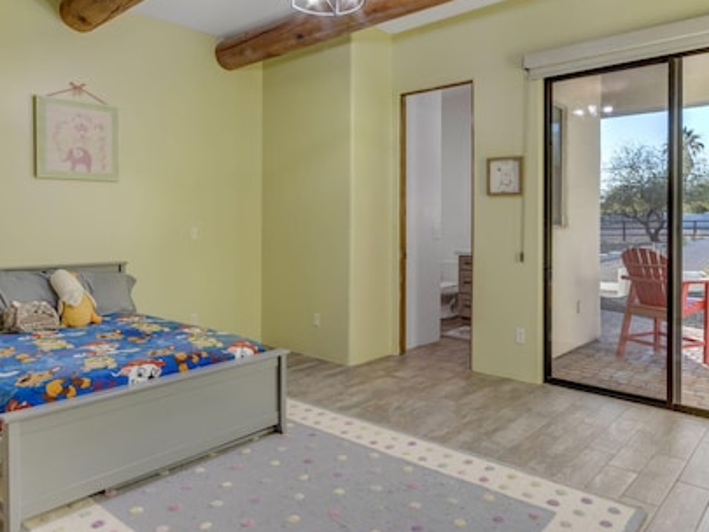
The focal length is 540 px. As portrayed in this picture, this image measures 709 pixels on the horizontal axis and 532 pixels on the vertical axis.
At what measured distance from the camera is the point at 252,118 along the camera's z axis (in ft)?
17.1

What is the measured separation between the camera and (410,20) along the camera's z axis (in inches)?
172

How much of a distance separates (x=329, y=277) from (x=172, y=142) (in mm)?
1775

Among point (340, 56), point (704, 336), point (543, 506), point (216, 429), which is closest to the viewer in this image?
point (543, 506)

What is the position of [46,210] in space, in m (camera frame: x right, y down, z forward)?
(-2.23, -0.41, 3.99)

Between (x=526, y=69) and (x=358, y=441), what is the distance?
9.33 feet

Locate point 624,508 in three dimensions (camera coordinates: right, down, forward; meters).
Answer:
(1.14, 1.02, 2.30)

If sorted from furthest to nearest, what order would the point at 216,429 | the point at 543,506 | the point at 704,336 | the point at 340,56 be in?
the point at 340,56 > the point at 704,336 > the point at 216,429 > the point at 543,506

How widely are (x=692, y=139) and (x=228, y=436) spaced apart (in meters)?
3.32

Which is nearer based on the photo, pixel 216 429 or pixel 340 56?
pixel 216 429

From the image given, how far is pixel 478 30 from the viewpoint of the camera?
416 centimetres

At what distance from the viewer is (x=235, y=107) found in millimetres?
5074

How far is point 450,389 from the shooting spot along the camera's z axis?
395 cm

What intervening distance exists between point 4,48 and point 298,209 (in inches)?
97.1

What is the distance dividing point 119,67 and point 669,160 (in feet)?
13.4

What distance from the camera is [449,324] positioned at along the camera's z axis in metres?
6.37

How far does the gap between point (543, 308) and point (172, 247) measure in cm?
310

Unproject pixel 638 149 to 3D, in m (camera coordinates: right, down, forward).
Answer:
(1.93, -0.79, 3.57)

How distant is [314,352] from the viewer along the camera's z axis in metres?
4.92

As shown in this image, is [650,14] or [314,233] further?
[314,233]

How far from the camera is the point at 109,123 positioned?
424 cm

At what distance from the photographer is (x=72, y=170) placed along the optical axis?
13.4 ft

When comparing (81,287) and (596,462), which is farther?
(81,287)
